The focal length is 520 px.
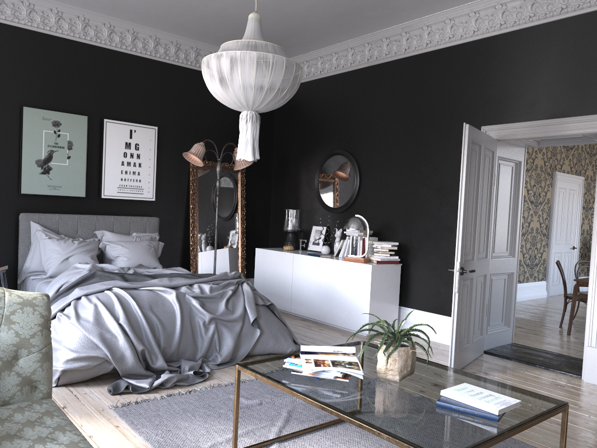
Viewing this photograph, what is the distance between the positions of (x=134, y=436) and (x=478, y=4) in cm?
548

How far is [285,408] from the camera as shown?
3865mm

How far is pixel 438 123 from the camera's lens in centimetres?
625

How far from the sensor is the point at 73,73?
21.8ft

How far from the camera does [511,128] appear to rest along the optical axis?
552 centimetres

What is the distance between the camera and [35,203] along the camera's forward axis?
6448mm

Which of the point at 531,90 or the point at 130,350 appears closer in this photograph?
the point at 130,350

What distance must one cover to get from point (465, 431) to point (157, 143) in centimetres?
620

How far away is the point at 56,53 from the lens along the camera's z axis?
6494 mm

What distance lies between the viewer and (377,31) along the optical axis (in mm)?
6832

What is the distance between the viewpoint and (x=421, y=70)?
645 centimetres

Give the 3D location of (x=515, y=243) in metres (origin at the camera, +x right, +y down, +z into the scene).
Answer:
(2.57, 0.11, 6.14)

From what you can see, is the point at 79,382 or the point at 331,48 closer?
the point at 79,382

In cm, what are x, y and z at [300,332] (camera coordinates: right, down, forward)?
(3, 120, 635)

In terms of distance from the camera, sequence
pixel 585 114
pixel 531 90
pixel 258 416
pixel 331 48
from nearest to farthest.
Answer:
pixel 258 416 < pixel 585 114 < pixel 531 90 < pixel 331 48

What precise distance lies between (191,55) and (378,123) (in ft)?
9.72

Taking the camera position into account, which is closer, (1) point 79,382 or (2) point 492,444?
(2) point 492,444

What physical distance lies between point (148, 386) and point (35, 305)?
150cm

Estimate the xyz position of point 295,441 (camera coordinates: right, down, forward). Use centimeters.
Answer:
(-2, 133, 331)

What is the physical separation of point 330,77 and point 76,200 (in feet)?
13.1

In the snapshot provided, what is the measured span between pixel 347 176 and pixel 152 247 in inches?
113

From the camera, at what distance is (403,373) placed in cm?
285

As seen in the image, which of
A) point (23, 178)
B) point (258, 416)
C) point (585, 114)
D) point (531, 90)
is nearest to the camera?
point (258, 416)
